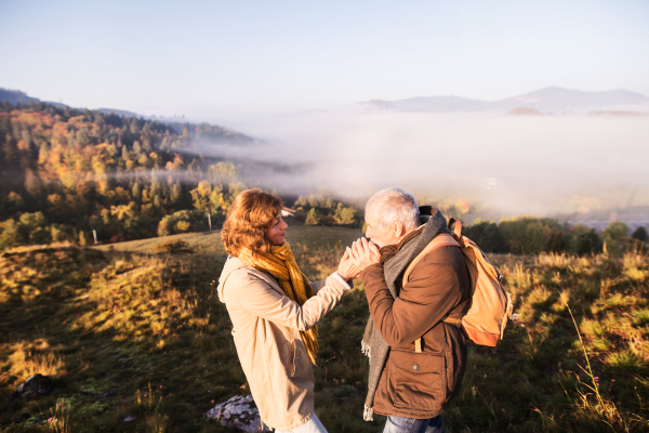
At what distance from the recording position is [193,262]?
12508 mm

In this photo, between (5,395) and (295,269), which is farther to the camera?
(5,395)

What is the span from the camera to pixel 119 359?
6496 millimetres

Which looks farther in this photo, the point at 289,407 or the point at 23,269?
the point at 23,269

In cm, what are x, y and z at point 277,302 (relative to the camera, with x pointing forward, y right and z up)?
(212, -32, -59)

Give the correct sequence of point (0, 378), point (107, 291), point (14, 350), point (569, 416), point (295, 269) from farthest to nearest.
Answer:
1. point (107, 291)
2. point (14, 350)
3. point (0, 378)
4. point (569, 416)
5. point (295, 269)

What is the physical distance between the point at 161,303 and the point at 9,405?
390 centimetres

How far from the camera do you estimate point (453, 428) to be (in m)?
3.66

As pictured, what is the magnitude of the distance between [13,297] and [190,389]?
28.6 ft

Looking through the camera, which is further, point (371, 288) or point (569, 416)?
point (569, 416)

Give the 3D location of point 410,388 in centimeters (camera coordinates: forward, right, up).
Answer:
(211, 59, -117)

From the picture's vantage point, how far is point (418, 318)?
1.88 m

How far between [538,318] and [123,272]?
1257 cm

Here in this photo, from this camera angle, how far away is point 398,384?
2141 millimetres

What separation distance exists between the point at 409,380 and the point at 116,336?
807cm

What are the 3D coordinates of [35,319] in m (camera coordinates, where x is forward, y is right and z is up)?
(8.80, -8.28, -2.96)

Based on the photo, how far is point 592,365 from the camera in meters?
4.15

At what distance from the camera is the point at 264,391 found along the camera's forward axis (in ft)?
7.63

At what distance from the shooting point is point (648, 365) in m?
3.74

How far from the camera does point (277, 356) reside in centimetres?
227

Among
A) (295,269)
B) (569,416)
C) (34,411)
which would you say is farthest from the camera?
(34,411)

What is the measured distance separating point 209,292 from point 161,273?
2080 millimetres

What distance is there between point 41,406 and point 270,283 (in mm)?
5393
